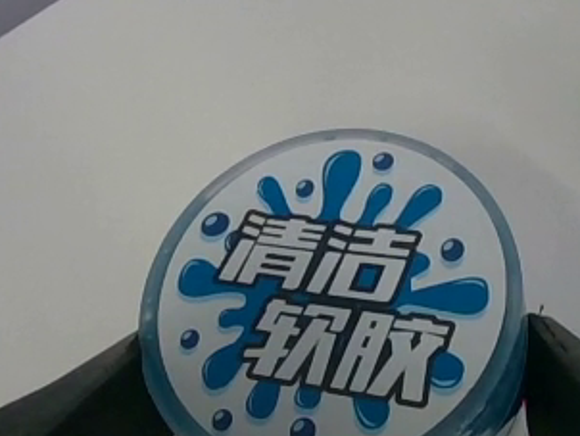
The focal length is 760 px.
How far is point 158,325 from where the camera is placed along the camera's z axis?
5.05 inches

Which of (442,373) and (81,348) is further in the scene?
(81,348)

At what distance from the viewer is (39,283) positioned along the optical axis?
0.734 feet

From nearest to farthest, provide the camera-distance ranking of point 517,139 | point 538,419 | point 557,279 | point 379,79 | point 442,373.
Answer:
point 442,373
point 538,419
point 557,279
point 517,139
point 379,79

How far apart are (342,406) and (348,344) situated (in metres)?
0.010

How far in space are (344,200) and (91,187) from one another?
0.122m

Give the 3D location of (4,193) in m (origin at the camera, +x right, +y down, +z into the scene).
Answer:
(-0.088, -0.008, 0.246)

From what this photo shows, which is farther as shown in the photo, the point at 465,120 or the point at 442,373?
the point at 465,120

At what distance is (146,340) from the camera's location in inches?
5.07

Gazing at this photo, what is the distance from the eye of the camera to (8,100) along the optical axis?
0.876 feet

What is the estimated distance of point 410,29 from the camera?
0.746 ft

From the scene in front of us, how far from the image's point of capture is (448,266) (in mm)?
121

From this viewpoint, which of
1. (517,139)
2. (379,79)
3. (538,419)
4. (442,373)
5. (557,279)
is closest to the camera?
(442,373)

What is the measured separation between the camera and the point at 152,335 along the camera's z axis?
0.419 feet

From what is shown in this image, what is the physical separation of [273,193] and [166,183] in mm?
94

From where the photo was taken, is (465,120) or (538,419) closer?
(538,419)

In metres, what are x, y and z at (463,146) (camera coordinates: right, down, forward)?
(0.047, -0.019, 0.201)

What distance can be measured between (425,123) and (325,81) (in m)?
0.036

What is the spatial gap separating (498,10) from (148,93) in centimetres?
11.1

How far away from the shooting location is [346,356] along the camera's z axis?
4.58 inches

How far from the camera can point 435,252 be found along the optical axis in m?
0.124

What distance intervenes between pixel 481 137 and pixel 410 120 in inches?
0.83

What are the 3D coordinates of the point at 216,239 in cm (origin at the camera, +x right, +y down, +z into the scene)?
(-1.3, 0.4, 13.6)
